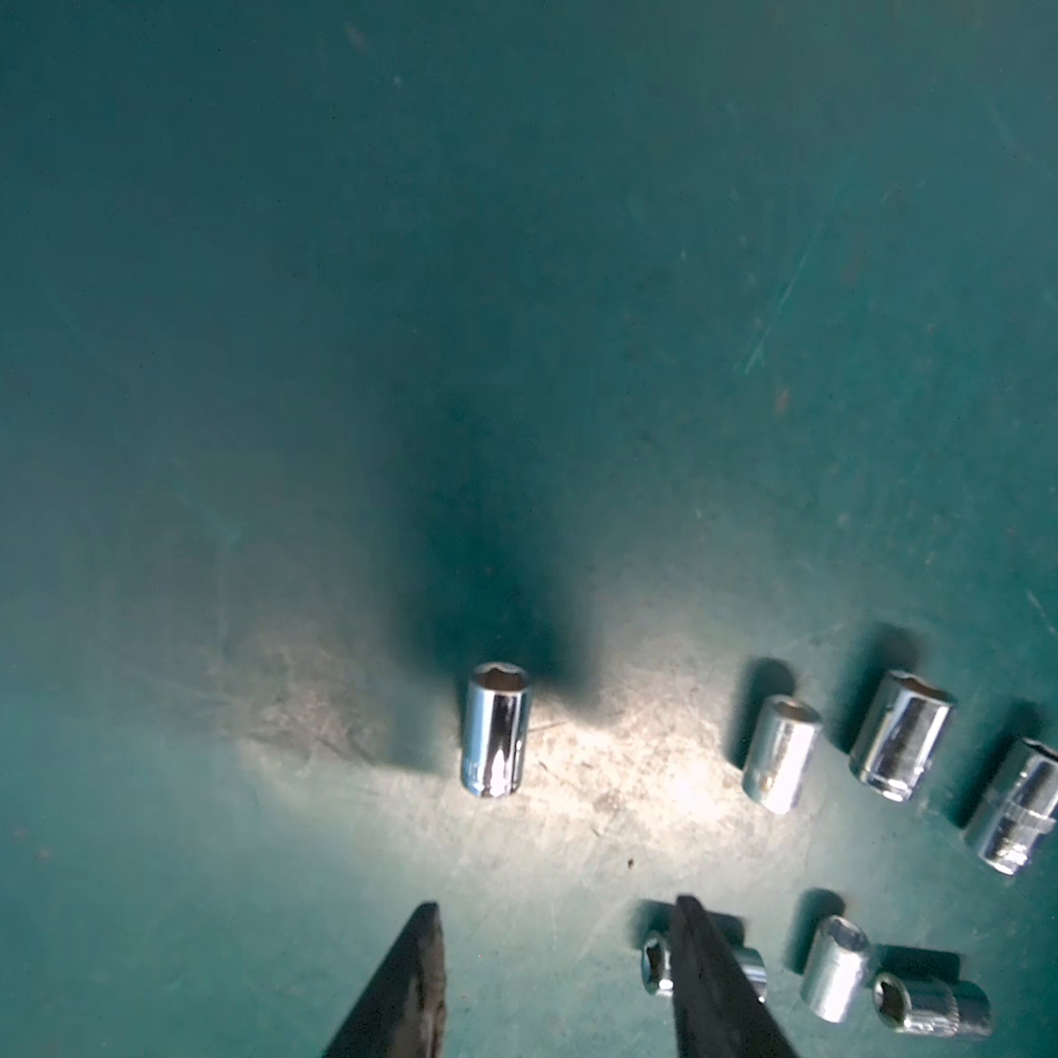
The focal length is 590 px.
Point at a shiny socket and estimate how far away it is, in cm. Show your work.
Position in the image: (1010, 824)
Edges: (987, 864), (1053, 751)
Span in pixels = √((1053 − 987)² + (864 − 751)²) = 131 px
Physical span ≈ 2.7 cm
Distance = focal length × physical span ÷ span in pixels = 590 × 2.7 ÷ 131 = 12.2 cm
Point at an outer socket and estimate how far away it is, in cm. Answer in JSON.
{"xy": [499, 689], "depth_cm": 10.1}
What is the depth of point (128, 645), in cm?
9.9
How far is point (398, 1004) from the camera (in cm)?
7.0
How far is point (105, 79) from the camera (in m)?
0.076
